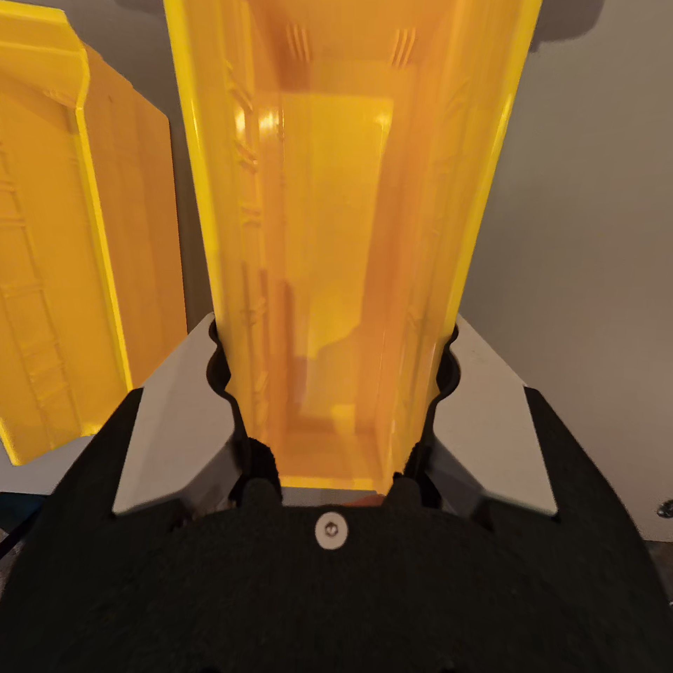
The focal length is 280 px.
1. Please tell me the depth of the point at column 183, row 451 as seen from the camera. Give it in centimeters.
Its depth is about 6.7 cm.
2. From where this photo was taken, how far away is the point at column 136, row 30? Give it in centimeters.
It's 20.3 cm away.
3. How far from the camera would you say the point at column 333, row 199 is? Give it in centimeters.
Close to 18.5 cm.
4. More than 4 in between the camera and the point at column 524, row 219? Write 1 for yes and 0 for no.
1
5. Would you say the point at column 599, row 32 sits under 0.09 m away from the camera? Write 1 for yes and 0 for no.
0
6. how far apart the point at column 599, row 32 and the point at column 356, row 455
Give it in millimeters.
About 354 mm, straight-line.
